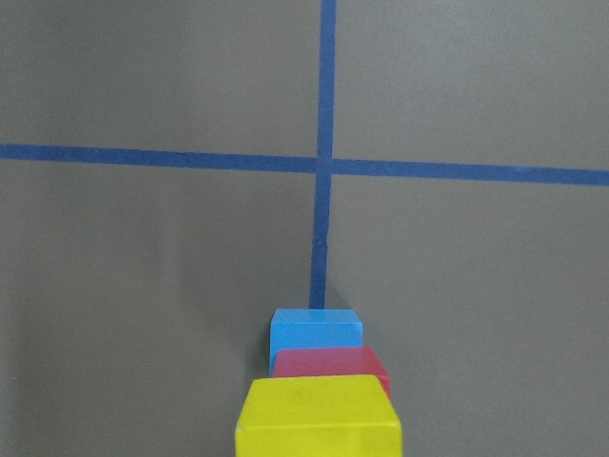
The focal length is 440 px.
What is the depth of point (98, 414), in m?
0.282
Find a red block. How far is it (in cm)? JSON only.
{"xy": [328, 361], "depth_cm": 21.0}
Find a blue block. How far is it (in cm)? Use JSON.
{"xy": [297, 328], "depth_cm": 23.0}
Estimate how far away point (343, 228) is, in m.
0.283
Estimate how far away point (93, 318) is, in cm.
28.3
